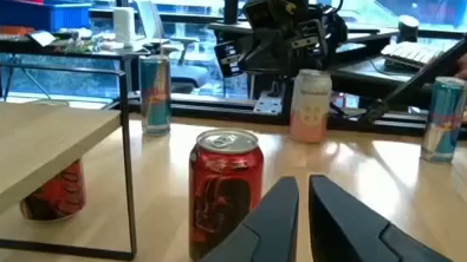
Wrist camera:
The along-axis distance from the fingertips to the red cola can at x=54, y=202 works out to 250mm.
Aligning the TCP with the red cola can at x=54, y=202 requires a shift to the left.
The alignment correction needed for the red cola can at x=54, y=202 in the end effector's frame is 231mm to the left and 158mm down.
